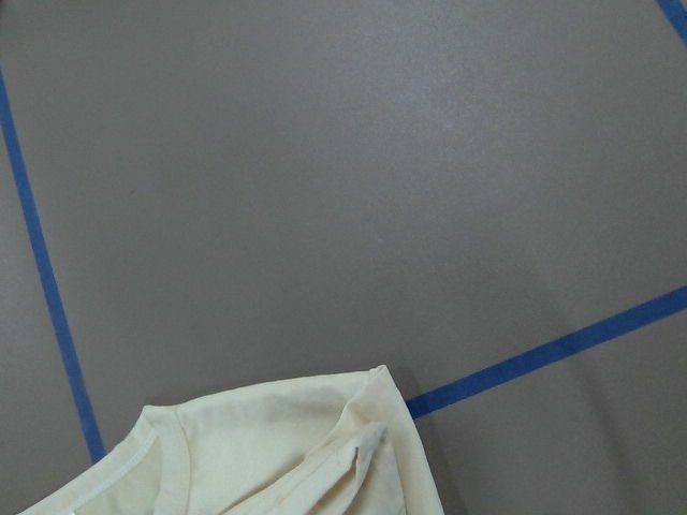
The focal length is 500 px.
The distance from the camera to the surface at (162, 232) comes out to 30.9 centimetres.
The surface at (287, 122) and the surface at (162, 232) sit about 10.3 centimetres from each other.
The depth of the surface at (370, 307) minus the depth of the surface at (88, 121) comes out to -6.2 centimetres.
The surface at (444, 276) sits 26.7 centimetres from the camera.
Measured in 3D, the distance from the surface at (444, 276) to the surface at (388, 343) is 4.8 centimetres.
